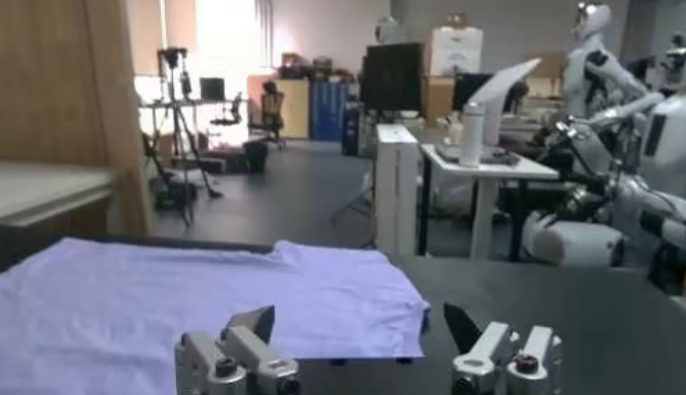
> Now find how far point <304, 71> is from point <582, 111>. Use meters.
About 4.29 meters
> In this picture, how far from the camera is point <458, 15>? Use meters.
About 5.93 meters
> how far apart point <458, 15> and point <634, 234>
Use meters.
About 4.21 meters
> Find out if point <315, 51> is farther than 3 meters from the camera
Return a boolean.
True
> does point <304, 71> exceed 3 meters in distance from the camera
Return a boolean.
True
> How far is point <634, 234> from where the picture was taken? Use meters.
About 2.58 meters
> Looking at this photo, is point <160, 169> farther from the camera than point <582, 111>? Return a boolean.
True
